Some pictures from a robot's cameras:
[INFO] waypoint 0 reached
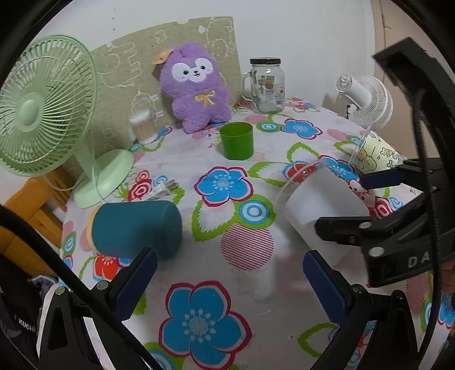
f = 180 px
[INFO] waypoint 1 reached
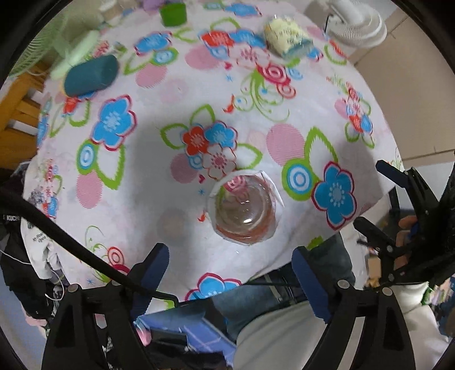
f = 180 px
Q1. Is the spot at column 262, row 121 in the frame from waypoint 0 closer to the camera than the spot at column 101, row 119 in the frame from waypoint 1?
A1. no

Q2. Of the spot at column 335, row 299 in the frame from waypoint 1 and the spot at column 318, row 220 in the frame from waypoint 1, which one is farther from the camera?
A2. spot at column 318, row 220 in the frame from waypoint 1

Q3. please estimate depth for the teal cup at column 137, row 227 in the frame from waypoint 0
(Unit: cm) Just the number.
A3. 15.1

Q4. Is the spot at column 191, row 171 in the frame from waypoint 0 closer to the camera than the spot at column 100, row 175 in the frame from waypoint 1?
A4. no

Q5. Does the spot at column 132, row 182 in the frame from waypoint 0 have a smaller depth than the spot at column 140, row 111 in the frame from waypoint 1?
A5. no

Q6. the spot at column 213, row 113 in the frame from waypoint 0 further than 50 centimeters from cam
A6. no

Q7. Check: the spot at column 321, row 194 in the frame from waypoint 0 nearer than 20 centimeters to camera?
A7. yes

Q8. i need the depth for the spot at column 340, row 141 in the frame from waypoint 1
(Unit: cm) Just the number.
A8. 22.4

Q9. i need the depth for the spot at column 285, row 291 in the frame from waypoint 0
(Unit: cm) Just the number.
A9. 13.9

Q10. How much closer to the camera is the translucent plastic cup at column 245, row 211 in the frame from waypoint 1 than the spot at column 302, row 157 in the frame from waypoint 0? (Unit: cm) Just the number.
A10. 12.1

